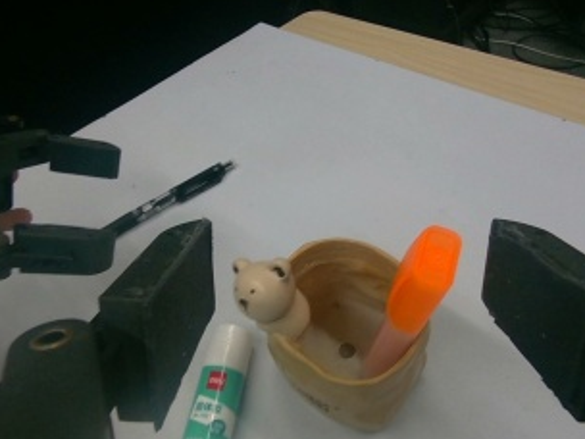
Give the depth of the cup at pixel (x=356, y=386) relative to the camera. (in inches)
It's 6.5 in away.
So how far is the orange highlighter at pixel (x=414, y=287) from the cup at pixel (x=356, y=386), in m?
Somewhere around 0.054 m.
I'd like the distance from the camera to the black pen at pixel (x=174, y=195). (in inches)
Looks like 14.2 in.
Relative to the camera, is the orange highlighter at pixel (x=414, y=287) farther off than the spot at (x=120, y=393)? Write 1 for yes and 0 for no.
1
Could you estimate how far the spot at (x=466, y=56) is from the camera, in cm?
I'd say 46.0 cm.
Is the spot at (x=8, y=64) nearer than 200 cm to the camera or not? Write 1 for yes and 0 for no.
1
